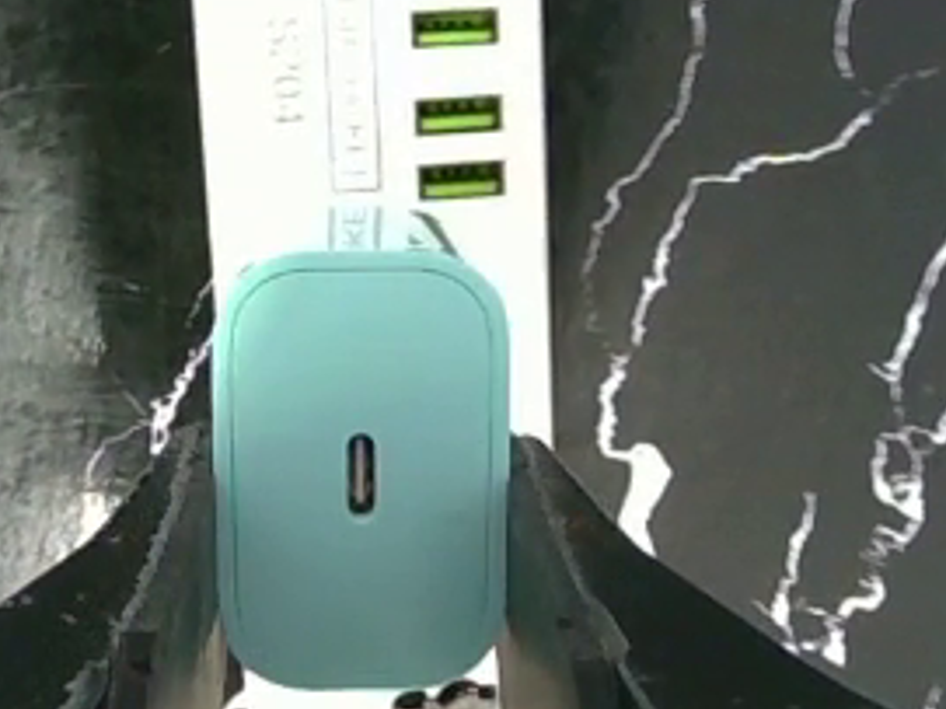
width across the teal-blue plug at (361, 431) - 1 inch
more distant of the teal-blue plug at (361, 431) / the white power strip at (371, 8) - the white power strip
range the white power strip at (371, 8) to the teal-blue plug at (361, 431) - 3 inches
